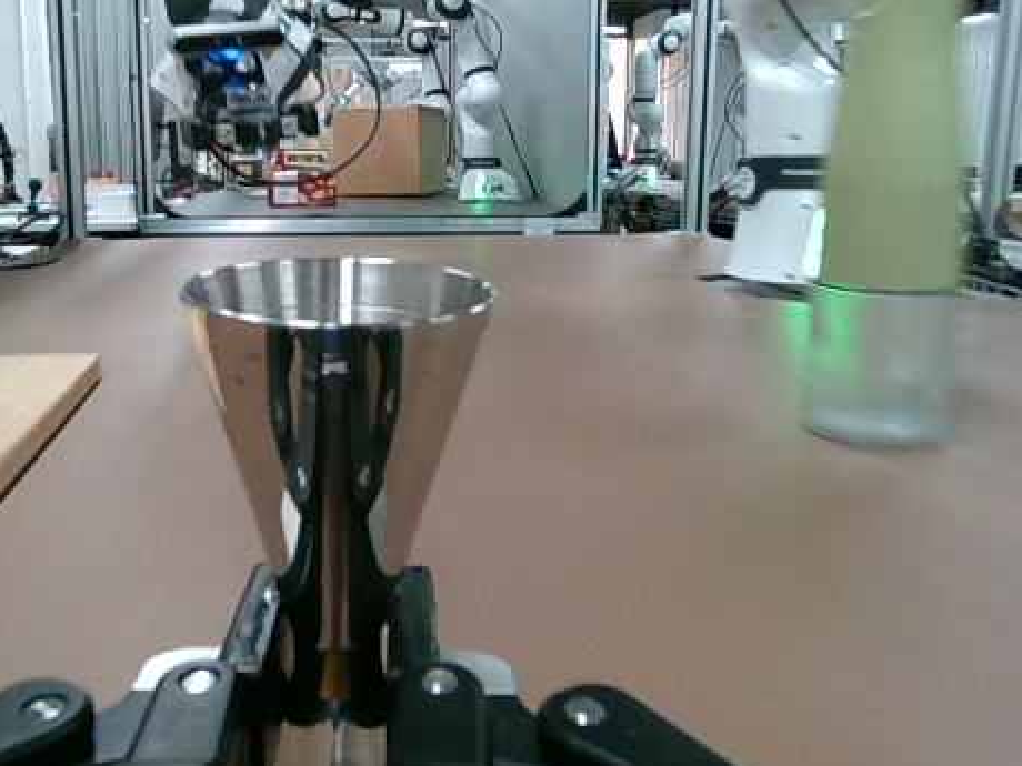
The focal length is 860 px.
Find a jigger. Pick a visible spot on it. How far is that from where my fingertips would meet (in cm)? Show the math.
Where the fingertips would meet: pixel (340, 616), depth ≈ 16.4 cm
Jigger: pixel (338, 360), depth ≈ 10.8 cm
Ahead = object depth - fingertip depth = 10.8 - 16.4 = -5.6 cm
Right of the fingertips ≈ 0.3 cm
Down from the fingertips ≈ -5.4 cm
Total distance = √(ahead² + right² + down²) = √((-5.6)² + 0.3² + (-5.4)²) = 7.8 cm
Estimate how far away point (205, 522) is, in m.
0.359
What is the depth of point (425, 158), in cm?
322.5
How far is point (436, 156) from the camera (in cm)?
329.9
